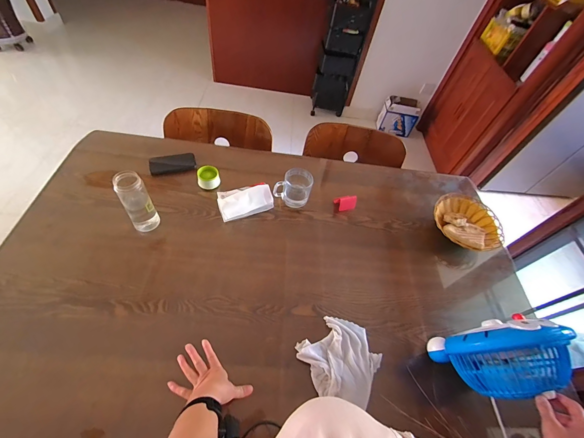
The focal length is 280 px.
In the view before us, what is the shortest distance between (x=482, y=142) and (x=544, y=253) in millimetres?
793

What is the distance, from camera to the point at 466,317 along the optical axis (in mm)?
775

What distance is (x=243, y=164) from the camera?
100.7cm

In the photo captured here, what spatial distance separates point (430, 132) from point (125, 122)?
2415 mm

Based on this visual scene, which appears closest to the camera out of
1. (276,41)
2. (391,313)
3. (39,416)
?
(39,416)

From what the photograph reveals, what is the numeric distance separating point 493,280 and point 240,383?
789 millimetres

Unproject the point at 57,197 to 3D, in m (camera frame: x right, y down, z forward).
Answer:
(-0.694, -0.063, 0.825)

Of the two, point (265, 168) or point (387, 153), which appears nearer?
point (265, 168)

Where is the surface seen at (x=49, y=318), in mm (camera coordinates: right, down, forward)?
(-552, 227, 636)

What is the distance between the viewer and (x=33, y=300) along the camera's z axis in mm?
654

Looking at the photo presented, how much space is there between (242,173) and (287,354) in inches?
23.17

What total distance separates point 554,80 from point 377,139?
2.940 feet

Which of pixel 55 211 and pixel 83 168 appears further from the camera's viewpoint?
pixel 83 168

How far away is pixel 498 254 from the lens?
860mm

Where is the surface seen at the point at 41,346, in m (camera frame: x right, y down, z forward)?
(-0.547, 0.277, 0.609)

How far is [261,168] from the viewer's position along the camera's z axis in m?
1.008

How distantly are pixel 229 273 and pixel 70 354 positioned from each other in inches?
14.80

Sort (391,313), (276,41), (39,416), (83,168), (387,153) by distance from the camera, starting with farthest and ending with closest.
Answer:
(276,41) → (387,153) → (83,168) → (391,313) → (39,416)

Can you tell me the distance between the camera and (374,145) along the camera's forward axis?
3.709 ft

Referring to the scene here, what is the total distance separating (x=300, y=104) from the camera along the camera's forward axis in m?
2.359

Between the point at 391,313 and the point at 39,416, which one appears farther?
the point at 391,313

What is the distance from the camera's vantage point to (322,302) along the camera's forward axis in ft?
2.446

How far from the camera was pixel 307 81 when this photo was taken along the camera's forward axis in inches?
88.30
